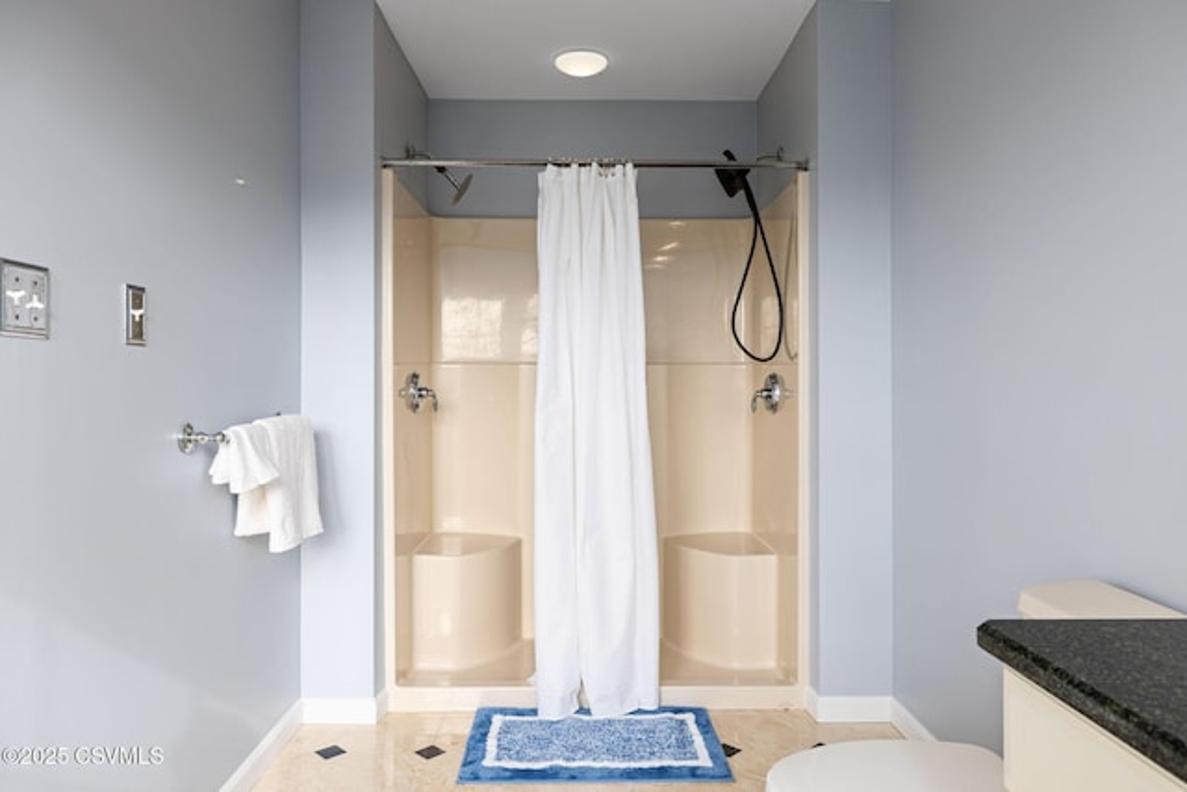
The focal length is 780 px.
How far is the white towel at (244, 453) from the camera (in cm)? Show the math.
Endpoints: (209, 470), (272, 454)
True size ≈ 16.2 cm
Apparent size = √((272 - 209)² + (470 - 454)²) = 65 px
Distance = focal length × true size / apparent size = 780 × 16.2 / 65 = 194.4 cm
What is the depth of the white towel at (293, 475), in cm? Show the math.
Endpoints: (283, 415), (297, 546)
True size ≈ 37.2 cm
Apparent size = √((297 - 283)² + (546 - 415)²) = 132 px
Distance = focal length × true size / apparent size = 780 × 37.2 / 132 = 219.8 cm
